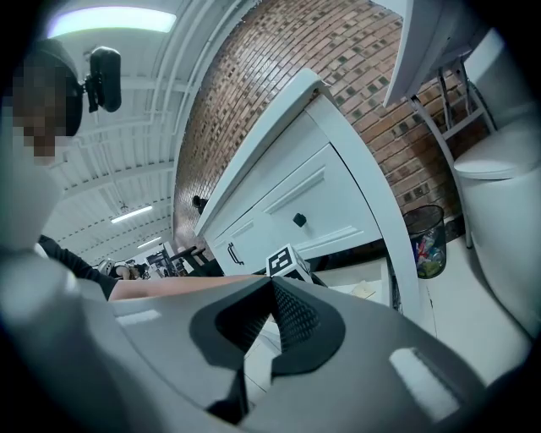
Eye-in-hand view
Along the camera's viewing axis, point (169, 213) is 3.677 metres out.
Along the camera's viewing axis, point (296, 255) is 0.235 metres out.
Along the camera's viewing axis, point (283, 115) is 0.222 metres out.
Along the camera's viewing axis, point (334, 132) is 0.202 metres out.
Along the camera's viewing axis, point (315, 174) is 0.256 metres out.
